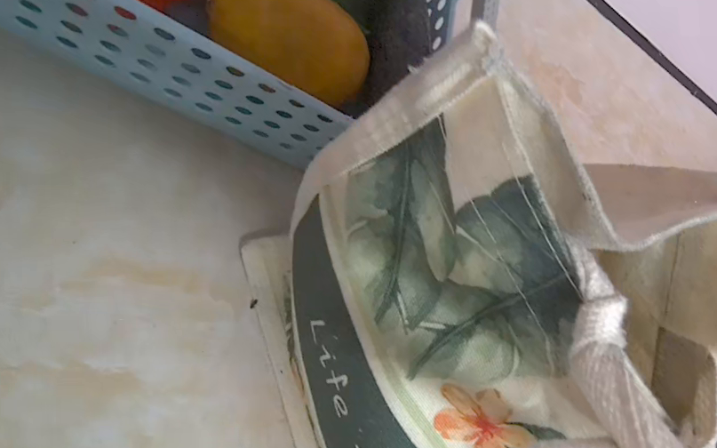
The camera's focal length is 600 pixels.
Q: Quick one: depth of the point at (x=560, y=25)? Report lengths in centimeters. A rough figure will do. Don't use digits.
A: fifty-six centimetres
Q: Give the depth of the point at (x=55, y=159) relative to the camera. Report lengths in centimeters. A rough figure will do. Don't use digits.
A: thirty-two centimetres
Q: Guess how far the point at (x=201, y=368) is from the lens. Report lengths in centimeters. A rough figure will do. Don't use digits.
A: thirty-three centimetres
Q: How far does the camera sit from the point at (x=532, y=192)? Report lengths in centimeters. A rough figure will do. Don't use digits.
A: sixteen centimetres
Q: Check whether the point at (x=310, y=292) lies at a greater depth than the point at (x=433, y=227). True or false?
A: true
